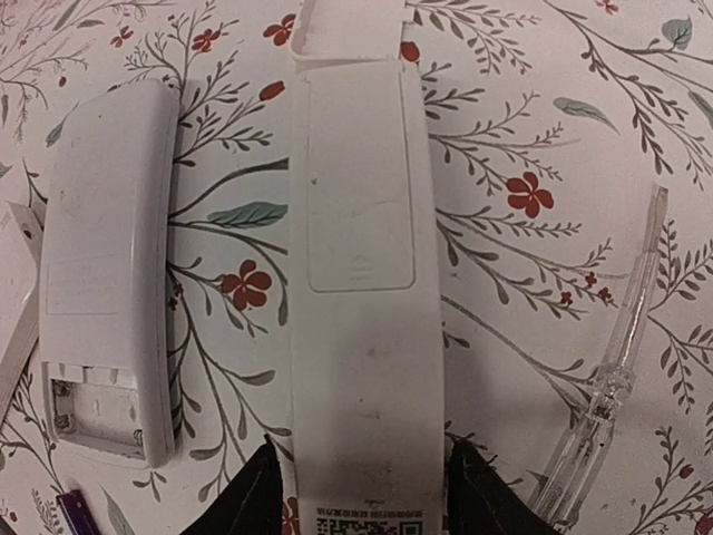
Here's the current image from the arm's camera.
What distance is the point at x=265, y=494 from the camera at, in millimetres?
73

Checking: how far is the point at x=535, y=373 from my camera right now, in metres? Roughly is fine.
0.10

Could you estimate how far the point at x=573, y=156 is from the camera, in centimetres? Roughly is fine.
10

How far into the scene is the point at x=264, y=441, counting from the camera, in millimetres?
102

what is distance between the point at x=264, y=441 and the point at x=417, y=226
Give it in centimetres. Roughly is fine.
8

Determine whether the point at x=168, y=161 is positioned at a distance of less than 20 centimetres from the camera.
yes

